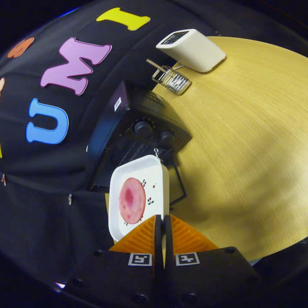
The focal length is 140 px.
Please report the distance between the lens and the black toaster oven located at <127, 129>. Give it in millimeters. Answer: The depth is 267 mm.
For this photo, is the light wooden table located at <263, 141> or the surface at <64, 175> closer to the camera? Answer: That would be the light wooden table located at <263, 141>.
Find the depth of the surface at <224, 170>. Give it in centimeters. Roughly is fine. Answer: About 26 cm.
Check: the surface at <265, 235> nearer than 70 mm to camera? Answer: No.
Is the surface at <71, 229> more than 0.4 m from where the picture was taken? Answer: Yes.
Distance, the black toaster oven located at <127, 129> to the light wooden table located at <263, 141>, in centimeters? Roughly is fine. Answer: Just about 26 cm.
